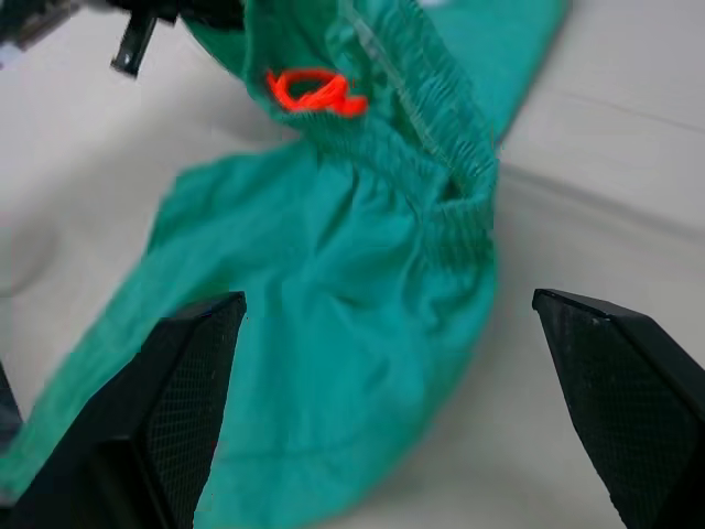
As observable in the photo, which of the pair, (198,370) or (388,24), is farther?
(388,24)

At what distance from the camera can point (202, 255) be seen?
0.817ft

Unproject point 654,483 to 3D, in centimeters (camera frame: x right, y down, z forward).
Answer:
(4.5, 3.2, 6.4)

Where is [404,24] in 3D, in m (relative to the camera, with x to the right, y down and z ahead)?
(0.018, -0.081, 0.143)

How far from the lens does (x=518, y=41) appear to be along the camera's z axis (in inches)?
11.34

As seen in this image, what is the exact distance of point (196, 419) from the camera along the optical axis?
73 millimetres

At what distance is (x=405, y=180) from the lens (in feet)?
0.629

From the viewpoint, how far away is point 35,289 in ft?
0.919

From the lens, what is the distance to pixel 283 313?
8.50 inches

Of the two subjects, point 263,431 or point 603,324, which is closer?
point 603,324

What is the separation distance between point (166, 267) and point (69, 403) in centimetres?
8.6

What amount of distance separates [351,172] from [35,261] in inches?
9.22

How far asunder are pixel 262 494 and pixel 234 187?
0.566 ft

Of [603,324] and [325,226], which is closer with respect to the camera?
[603,324]

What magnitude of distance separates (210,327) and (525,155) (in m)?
0.215

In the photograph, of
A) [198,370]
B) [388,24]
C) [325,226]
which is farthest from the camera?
[325,226]

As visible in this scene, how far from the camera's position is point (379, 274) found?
19.2 centimetres

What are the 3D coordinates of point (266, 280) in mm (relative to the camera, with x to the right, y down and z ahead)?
(-44, 7, 230)

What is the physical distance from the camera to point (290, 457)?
178mm

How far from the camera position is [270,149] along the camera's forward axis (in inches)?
11.16

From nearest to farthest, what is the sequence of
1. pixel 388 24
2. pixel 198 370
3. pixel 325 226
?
pixel 198 370, pixel 388 24, pixel 325 226

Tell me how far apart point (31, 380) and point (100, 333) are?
4.7cm
